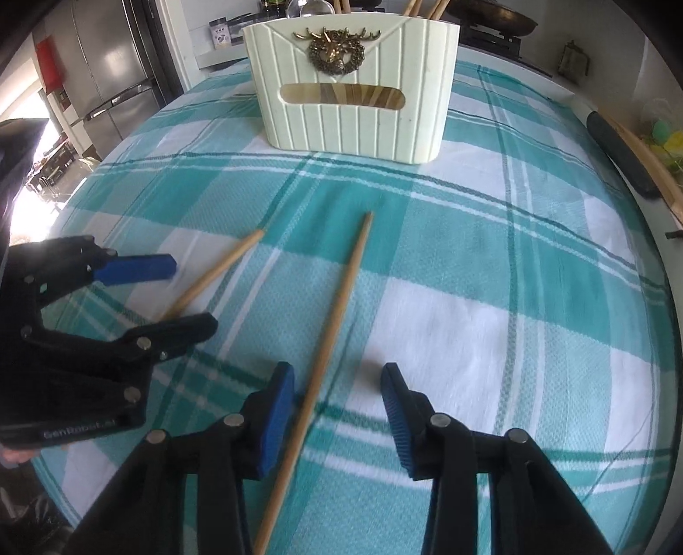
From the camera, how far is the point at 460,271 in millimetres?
149

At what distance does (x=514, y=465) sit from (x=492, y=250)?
137 millimetres

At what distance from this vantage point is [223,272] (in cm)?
15.5

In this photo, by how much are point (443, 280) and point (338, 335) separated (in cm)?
6.8

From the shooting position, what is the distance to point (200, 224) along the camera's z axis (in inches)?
7.09

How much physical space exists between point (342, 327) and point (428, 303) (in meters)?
0.048

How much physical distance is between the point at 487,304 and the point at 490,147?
18.3 centimetres

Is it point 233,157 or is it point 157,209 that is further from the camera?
point 233,157

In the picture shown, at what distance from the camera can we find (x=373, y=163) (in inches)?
8.06

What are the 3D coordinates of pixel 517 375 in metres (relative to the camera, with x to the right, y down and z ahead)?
(0.095, 0.050, 0.114)

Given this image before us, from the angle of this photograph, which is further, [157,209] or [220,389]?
[157,209]

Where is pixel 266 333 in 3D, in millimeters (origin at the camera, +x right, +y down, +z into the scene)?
(-39, 29, 134)

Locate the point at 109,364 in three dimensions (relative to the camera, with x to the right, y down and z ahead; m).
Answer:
(-0.093, 0.032, 0.073)

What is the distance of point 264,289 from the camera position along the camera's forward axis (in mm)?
148

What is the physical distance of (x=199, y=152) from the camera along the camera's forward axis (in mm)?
242

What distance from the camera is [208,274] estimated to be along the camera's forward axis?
0.154 m

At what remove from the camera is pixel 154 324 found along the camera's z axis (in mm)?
101

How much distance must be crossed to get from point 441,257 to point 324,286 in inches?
2.84

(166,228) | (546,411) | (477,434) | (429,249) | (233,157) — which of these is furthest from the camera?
(233,157)

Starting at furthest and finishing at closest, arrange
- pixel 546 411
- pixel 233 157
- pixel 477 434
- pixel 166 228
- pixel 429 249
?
pixel 233 157 > pixel 166 228 > pixel 429 249 > pixel 546 411 > pixel 477 434

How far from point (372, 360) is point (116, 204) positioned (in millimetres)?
313

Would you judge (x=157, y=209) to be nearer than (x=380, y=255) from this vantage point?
No

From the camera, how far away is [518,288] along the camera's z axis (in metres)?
0.141
